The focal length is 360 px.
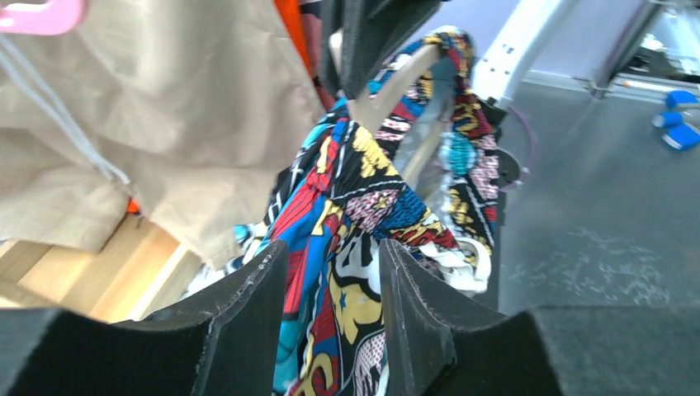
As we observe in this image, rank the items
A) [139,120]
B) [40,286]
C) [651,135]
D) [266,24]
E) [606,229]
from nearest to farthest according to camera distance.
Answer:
1. [266,24]
2. [139,120]
3. [40,286]
4. [606,229]
5. [651,135]

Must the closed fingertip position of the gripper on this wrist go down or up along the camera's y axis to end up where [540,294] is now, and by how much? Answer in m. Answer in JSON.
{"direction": "down", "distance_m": 0.108}

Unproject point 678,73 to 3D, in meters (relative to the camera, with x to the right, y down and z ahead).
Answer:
(0.697, -0.277, 0.756)

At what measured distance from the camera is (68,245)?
0.49m

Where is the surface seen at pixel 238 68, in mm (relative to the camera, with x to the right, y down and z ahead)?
(-123, -144, 382)

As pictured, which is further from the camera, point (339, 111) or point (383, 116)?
point (383, 116)

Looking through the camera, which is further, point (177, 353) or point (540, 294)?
point (540, 294)

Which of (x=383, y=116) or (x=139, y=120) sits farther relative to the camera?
(x=139, y=120)

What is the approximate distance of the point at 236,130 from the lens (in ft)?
1.52

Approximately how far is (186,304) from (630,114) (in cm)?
86.2

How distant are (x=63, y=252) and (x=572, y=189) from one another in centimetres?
79.8

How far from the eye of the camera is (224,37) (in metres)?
0.35

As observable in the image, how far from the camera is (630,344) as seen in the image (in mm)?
32

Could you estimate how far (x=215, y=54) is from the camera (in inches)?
13.91

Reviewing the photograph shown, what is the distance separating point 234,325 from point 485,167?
29.9 cm

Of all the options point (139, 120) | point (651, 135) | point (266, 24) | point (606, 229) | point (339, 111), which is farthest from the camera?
point (651, 135)

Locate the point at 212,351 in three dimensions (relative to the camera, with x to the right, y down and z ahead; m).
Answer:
(-0.028, 0.029, 0.070)

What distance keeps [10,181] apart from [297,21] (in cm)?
44.3

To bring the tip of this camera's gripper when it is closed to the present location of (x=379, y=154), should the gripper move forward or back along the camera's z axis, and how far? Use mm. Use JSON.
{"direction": "forward", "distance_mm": 53}

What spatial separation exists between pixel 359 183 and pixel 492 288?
0.37 m

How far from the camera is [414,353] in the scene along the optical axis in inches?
3.42

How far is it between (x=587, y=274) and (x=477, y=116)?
343 mm

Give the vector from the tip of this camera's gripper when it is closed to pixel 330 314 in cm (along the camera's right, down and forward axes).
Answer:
(-0.6, 4.8, 6.1)

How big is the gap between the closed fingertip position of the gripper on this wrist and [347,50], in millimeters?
93

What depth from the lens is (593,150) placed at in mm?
638

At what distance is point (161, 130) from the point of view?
408mm

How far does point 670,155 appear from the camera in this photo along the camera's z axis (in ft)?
2.06
